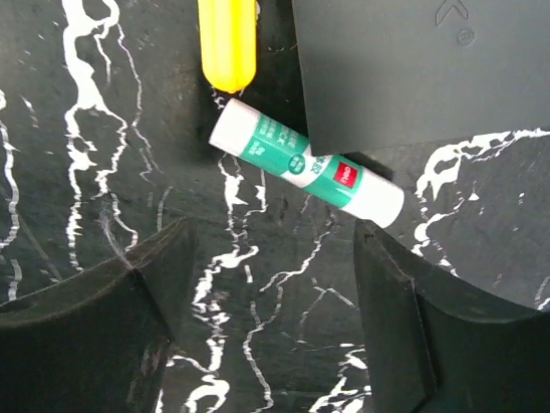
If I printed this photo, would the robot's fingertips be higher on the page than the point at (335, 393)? Yes.
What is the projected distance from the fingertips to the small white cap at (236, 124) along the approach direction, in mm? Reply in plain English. Measured along the approach axis, the fingertips are short of the small white cap at (236, 124) by 36 millimeters.
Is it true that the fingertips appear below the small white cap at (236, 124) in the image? Yes.
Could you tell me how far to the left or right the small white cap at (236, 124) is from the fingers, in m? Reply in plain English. The lateral shift required before the jaws line up with the small white cap at (236, 124) is 0.013 meters to the left.
